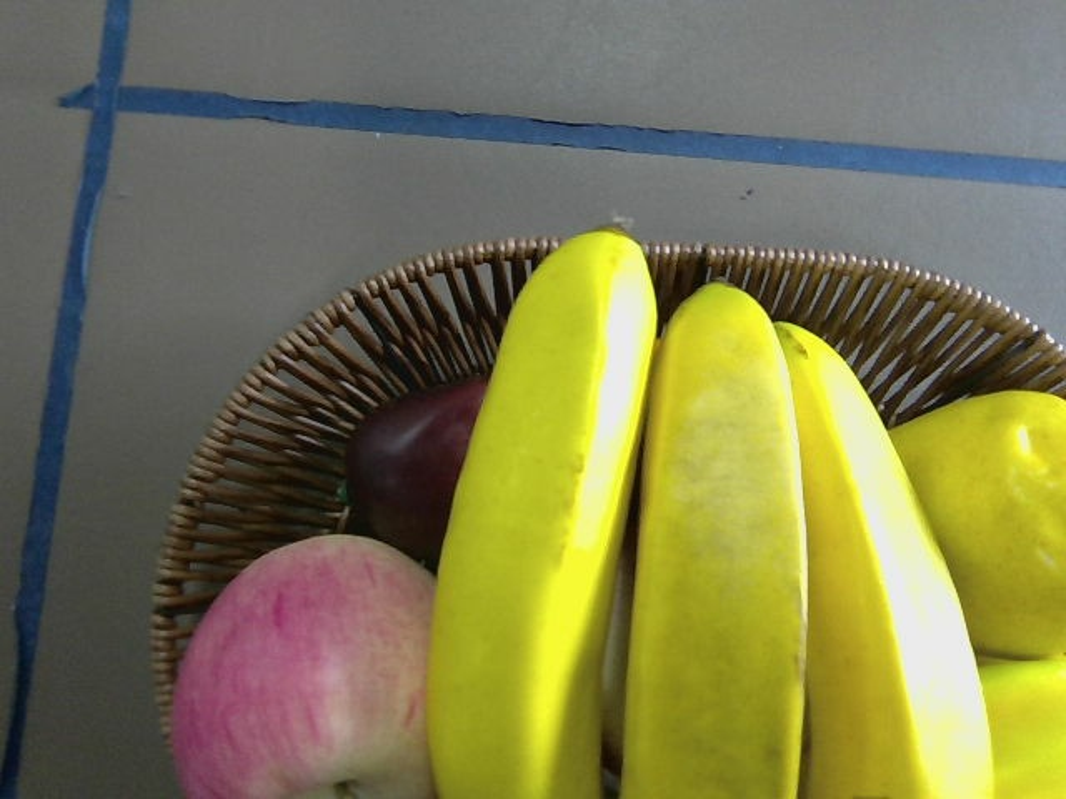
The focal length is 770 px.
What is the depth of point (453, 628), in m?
0.175
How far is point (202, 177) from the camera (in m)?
0.286
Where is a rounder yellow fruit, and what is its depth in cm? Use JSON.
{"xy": [983, 515], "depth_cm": 20.1}
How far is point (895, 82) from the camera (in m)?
0.289
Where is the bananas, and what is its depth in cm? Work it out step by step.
Pixel: (718, 548)
Edges: (638, 540), (807, 549)
Apparent span = √((807 − 638)² + (549 − 540)²) = 169 px
True span ≈ 3.8 cm
Distance from the camera = focal length × true span ÷ apparent span = 770 × 3.8 ÷ 169 = 17.3 cm
